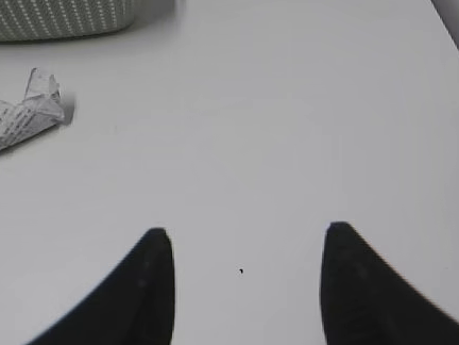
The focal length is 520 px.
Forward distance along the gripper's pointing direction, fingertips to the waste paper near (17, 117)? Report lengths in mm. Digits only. 294
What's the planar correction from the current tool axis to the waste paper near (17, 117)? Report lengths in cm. left by 17.7; down by 6.9
